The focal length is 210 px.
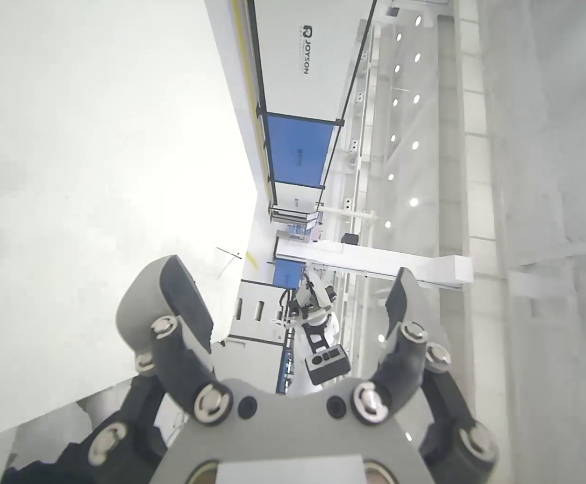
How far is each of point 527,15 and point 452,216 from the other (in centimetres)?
283.3

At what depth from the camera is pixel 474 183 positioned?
3.11m

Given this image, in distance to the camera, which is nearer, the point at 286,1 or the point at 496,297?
the point at 286,1

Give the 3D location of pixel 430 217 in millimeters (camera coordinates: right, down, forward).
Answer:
(2373, -407, 3643)

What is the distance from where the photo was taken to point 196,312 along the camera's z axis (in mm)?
96

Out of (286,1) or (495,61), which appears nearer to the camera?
(286,1)

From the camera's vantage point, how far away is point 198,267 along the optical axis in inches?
19.14

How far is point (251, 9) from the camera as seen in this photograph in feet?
4.55

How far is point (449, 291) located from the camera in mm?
3195

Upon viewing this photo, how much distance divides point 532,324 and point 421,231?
1836 millimetres

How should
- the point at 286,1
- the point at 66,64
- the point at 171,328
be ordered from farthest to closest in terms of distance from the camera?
the point at 286,1
the point at 66,64
the point at 171,328

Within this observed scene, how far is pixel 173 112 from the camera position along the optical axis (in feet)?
0.97

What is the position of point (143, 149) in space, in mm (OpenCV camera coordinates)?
(-184, -113, 255)

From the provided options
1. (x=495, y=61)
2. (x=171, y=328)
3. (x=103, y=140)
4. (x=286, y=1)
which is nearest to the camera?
(x=171, y=328)

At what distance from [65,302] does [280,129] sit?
233.1 cm

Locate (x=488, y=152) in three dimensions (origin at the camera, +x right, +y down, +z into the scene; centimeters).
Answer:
(293.6, -134.2, 322.0)

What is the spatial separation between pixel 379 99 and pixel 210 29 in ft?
19.47

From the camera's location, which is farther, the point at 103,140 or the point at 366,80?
the point at 366,80

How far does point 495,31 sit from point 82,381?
5.78 meters

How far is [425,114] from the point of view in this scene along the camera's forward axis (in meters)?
4.10

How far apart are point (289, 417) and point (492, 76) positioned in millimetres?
5219

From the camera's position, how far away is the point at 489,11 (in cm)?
352.1

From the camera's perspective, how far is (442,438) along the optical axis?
6.3 cm
